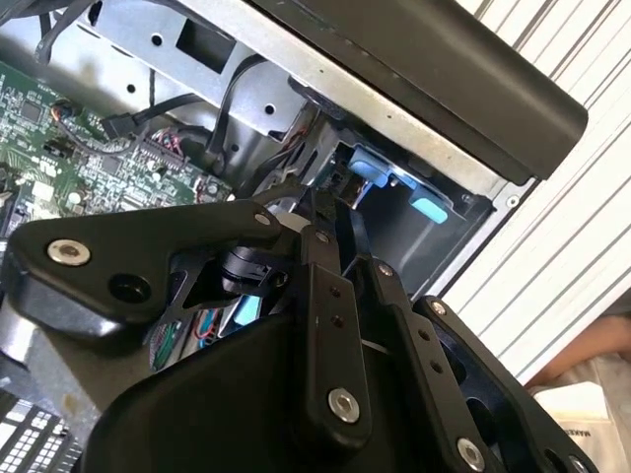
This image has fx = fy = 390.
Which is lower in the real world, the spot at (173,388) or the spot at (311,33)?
the spot at (311,33)

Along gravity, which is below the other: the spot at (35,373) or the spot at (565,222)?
the spot at (565,222)

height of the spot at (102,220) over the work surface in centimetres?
22.8 cm

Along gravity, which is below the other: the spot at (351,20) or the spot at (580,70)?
the spot at (580,70)

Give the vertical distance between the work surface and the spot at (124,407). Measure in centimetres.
26.2 cm

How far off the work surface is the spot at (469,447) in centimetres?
26.1 cm

